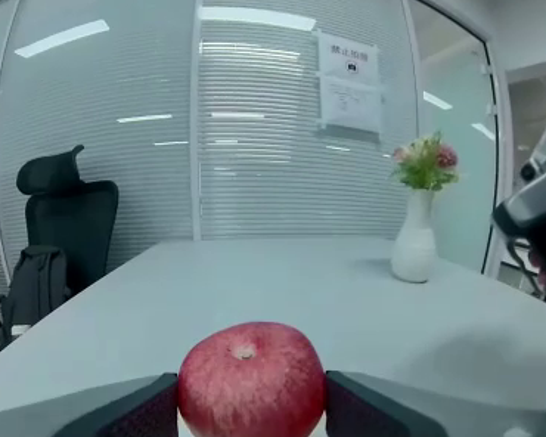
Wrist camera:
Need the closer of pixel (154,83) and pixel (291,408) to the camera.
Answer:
pixel (291,408)
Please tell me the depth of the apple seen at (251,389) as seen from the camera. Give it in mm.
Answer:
63 mm
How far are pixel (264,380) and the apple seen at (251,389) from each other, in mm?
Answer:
6 mm
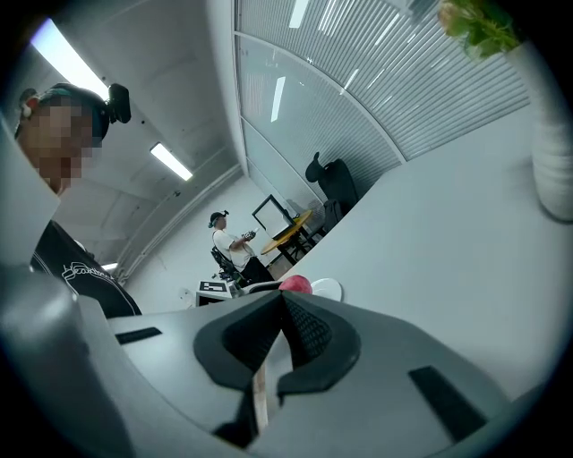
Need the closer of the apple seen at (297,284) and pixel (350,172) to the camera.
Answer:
the apple seen at (297,284)
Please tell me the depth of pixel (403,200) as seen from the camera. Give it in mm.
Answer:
365 mm
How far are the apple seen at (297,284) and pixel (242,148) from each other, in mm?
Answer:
2951 mm
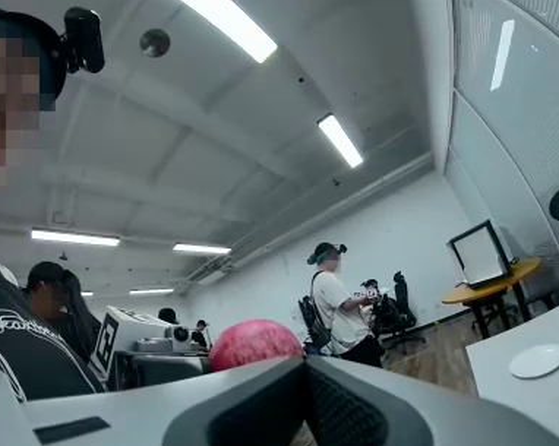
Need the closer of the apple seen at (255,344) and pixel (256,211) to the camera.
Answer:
the apple seen at (255,344)
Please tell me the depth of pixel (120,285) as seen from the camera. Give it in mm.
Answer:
6161 mm
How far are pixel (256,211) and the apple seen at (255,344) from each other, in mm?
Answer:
5311 mm
